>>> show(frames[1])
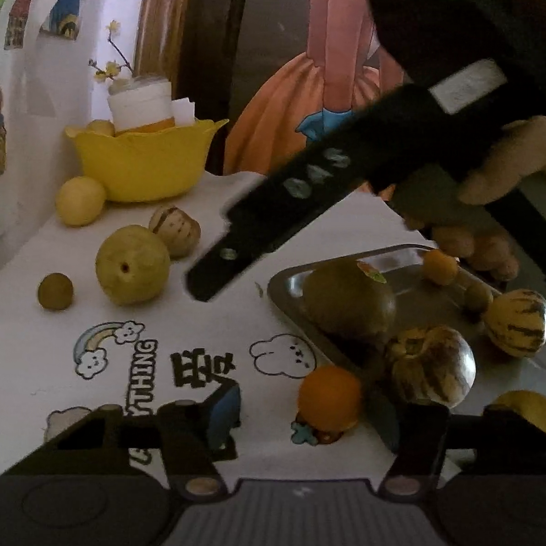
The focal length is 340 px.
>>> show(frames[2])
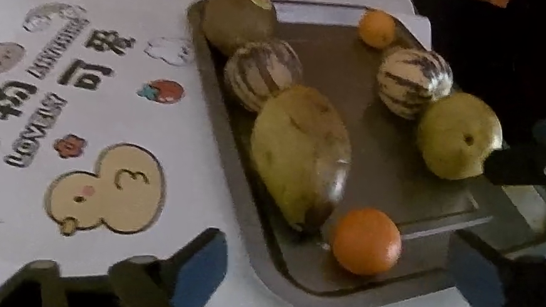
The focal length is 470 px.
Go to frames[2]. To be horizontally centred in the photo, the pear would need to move left.
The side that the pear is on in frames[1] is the left.
